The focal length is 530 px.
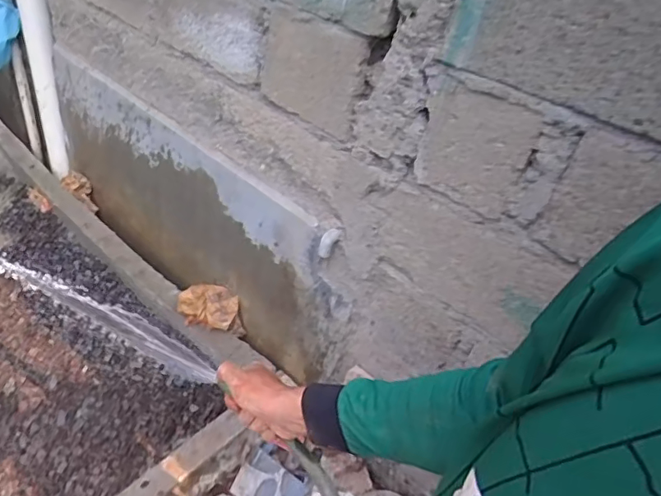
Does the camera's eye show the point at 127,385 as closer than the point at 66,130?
Yes

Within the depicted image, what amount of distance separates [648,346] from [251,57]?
1.072m

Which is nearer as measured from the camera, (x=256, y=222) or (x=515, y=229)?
(x=515, y=229)

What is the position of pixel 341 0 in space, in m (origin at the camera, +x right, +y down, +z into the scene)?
(0.012, -0.449, 0.965)

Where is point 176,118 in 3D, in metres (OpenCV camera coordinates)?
(-0.445, -0.369, 1.437)

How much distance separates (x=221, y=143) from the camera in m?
1.348

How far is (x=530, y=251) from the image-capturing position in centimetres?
94.1

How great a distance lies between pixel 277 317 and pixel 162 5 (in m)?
0.879

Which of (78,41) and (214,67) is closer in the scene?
(214,67)

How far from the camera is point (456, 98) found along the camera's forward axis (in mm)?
902

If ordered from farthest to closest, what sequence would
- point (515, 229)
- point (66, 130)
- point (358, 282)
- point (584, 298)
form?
point (66, 130) > point (358, 282) > point (515, 229) > point (584, 298)

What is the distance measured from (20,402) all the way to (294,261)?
86.3 centimetres

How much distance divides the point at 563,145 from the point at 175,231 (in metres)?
1.123

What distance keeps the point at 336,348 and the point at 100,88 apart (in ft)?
3.804

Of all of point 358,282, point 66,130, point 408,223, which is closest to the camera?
point 408,223

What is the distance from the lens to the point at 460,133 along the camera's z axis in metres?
0.923

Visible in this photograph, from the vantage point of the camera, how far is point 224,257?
1.518 m

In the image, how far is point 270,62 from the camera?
113.0 centimetres

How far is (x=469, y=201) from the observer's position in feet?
3.179

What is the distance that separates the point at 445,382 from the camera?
520 millimetres

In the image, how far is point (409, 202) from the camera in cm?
104.4

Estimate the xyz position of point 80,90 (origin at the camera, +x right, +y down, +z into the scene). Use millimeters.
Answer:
(-914, -576, 1771)

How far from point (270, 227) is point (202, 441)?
0.575m
